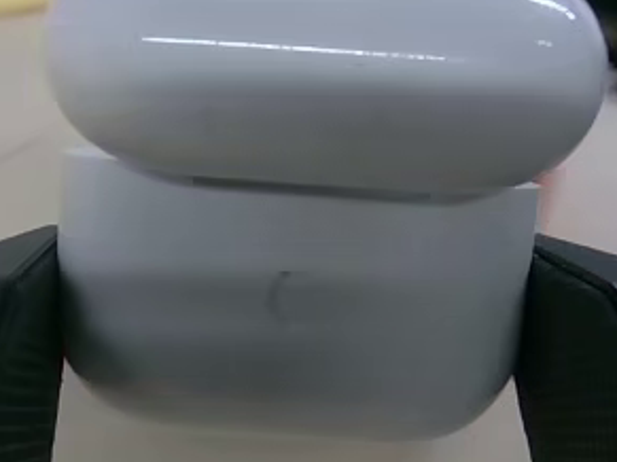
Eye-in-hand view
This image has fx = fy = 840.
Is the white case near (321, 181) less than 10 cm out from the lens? Yes
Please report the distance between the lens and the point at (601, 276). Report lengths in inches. 3.2 in.
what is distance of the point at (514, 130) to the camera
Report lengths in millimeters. 78 mm or so.
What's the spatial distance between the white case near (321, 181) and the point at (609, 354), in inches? About 1.2 in.
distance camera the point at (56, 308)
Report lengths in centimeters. 8.8 cm, roughly.
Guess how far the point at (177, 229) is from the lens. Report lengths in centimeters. Maybe 8.3 cm.
